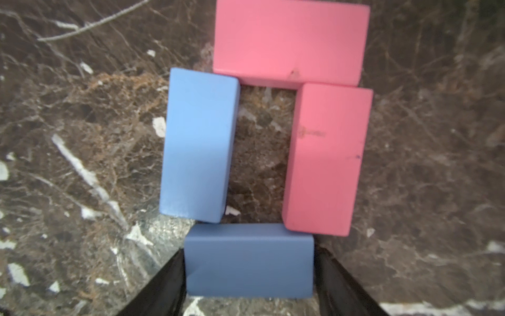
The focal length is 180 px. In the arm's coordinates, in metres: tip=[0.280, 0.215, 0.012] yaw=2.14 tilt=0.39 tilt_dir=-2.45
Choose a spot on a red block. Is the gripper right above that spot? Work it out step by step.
Red block: pixel (332, 109)
Going straight down, the gripper lands at: (251, 259)
Error right in the image ≈ 0.034 m
Error up in the image ≈ 0.072 m
Image right, in the arm's axes = (cos(yaw), sin(yaw)) = (cos(2.14), sin(2.14)) = (-0.539, 0.842)
Image up, in the arm's axes = (-sin(yaw), cos(yaw)) = (-0.842, -0.539)
Move = error right × image right + error up × image up = 0.034 × (-0.539, 0.842) + 0.072 × (-0.842, -0.539) = (-0.079, -0.010) m
Goal = tip + move = (0.280, 0.215) + (-0.079, -0.010) = (0.201, 0.205) m
Distance to move = √((-0.079)² + (-0.010)²) = 0.080 m
Lined up (within 0.02 m)? 0.080 ≥ 0.02, so no
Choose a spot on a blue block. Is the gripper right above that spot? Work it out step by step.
Blue block: pixel (204, 94)
Going straight down, the gripper lands at: (251, 259)
Error right in the image ≈ -0.020 m
Error up in the image ≈ 0.077 m
Image right, in the arm's axes = (cos(yaw), sin(yaw)) = (cos(2.14), sin(2.14)) = (-0.539, 0.842)
Image up, in the arm's axes = (-sin(yaw), cos(yaw)) = (-0.842, -0.539)
Move = error right × image right + error up × image up = -0.020 × (-0.539, 0.842) + 0.077 × (-0.842, -0.539) = (-0.054, -0.058) m
Goal = tip + move = (0.280, 0.215) + (-0.054, -0.058) = (0.226, 0.157) m
Distance to move = √((-0.054)² + (-0.058)²) = 0.079 m
Lined up (within 0.02 m)? 0.079 ≥ 0.02, so no
